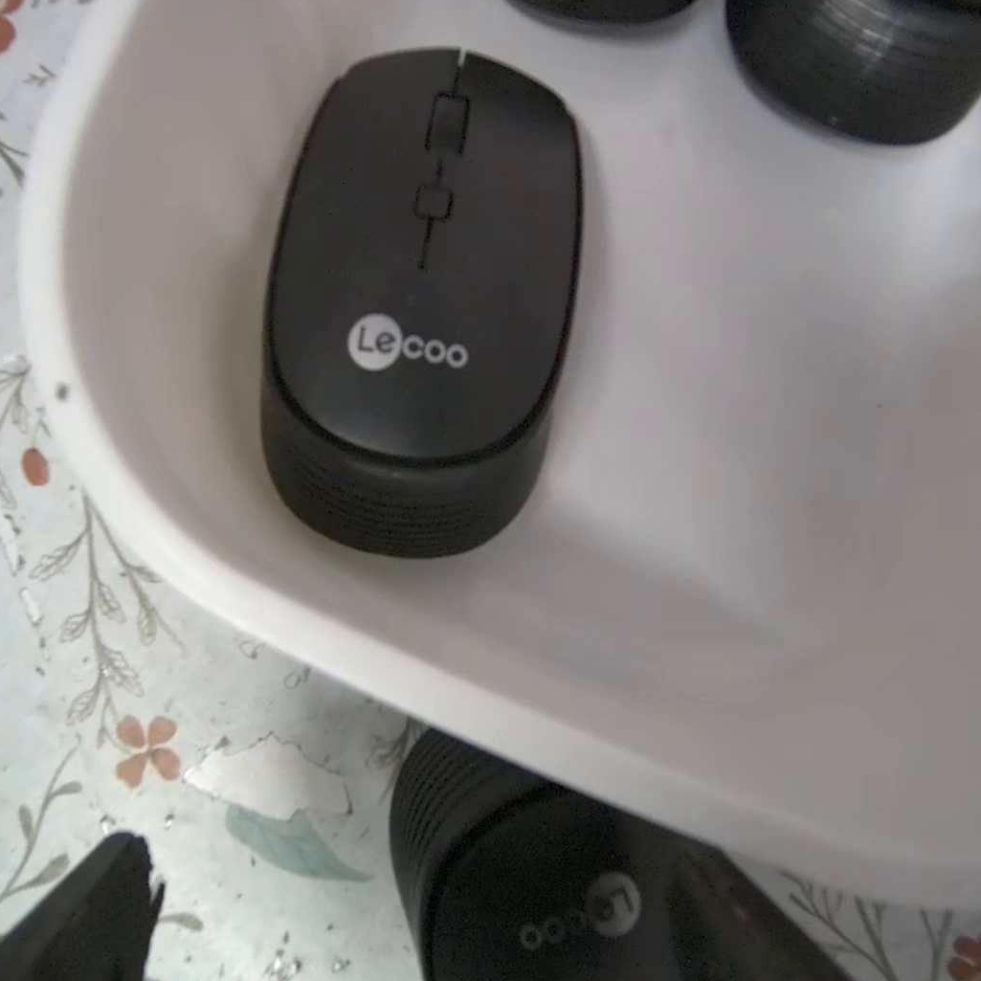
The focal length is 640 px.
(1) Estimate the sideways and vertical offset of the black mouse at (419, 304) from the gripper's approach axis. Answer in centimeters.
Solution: right by 0.1 centimeters, up by 6.8 centimeters
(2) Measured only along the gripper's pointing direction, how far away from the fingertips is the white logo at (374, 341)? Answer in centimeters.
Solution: 5.0 centimeters
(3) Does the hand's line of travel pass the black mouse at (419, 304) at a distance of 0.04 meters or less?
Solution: no
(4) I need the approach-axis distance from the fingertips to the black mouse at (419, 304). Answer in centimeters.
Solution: 5.4 centimeters
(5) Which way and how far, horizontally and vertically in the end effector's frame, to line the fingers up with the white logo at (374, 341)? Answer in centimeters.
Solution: left by 0.7 centimeters, up by 6.3 centimeters
